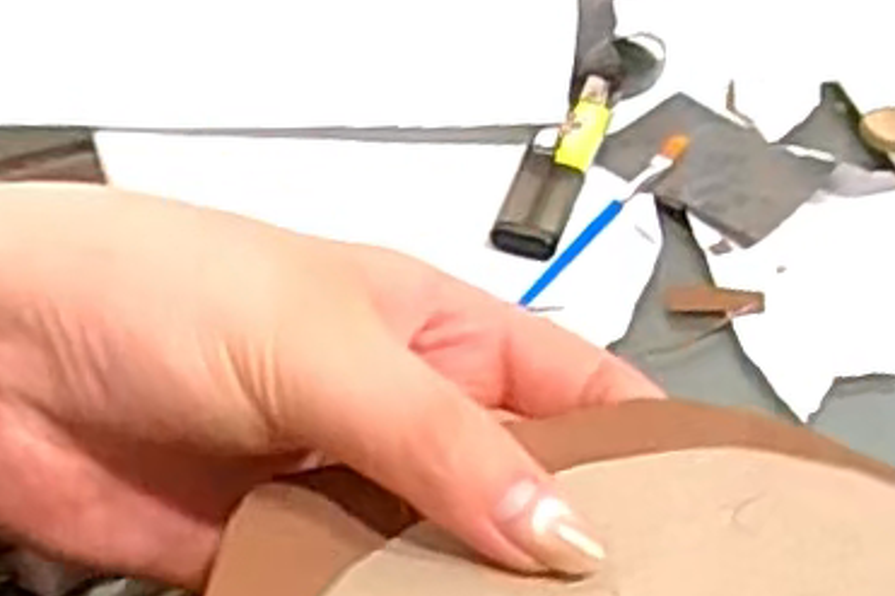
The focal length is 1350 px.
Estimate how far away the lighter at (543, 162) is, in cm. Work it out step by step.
Opposite edges: (593, 74), (516, 257)
Real span ≈ 6.7 cm
Span in pixels = √((593 - 516)² + (257 - 74)²) = 199 px
Distance from the camera = focal length × real span / span in pixels = 1350 × 6.7 / 199 = 45.5 cm
